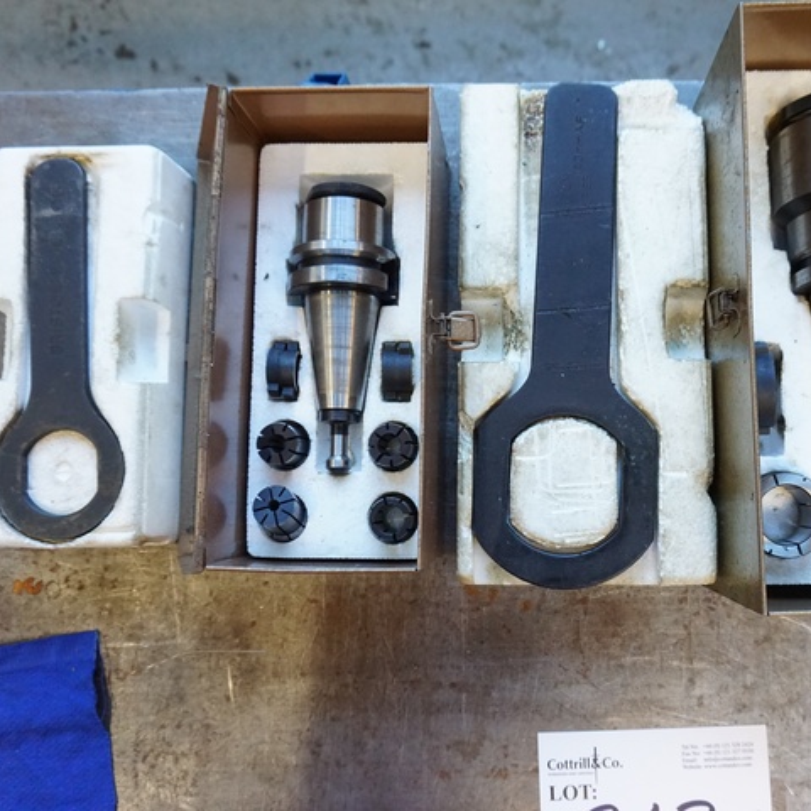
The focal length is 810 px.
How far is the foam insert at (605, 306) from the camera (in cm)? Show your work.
Endpoints: (577, 84), (589, 587)
Physical size ≈ 32.2 cm
Apparent size = √((589 − 577)² + (587 − 84)²) = 503 px
Depth = focal length × physical size ÷ apparent size = 810 × 32.2 ÷ 503 = 51.9 cm
